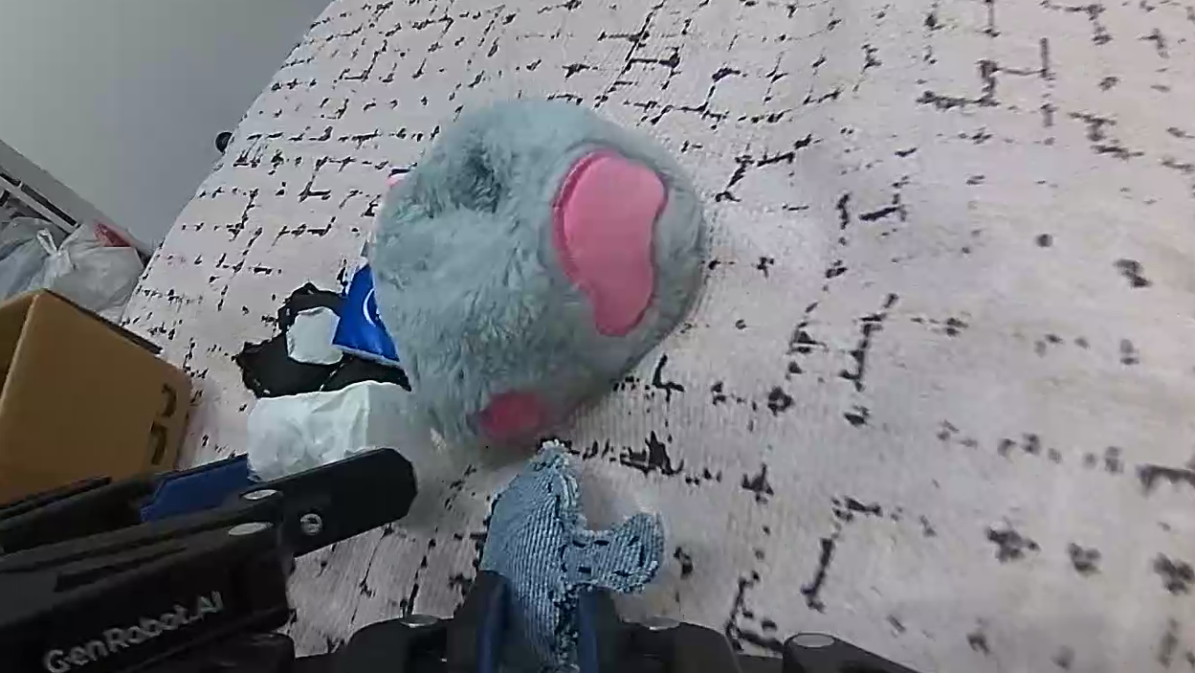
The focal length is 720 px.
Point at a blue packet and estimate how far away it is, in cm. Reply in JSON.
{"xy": [360, 334], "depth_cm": 24.8}
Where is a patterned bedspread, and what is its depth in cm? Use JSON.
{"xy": [961, 53], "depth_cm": 17.7}
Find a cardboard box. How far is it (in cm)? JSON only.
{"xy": [35, 394], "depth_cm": 23.1}
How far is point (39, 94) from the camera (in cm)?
93.3
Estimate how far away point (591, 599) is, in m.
0.12
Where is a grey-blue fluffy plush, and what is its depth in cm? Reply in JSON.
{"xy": [535, 256], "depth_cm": 16.3}
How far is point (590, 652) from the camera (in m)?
0.10
